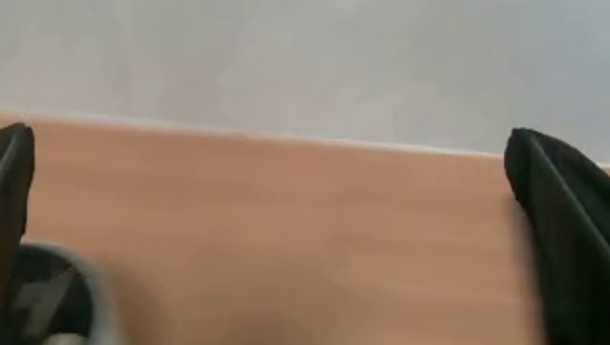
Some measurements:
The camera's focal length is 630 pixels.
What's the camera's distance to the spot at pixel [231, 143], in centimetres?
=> 86
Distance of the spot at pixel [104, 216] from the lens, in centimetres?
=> 76
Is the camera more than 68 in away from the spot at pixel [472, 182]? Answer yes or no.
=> no
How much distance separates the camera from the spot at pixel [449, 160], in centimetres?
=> 84
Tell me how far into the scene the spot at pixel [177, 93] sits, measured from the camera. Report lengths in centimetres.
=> 84
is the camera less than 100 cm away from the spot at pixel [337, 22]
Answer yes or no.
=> yes
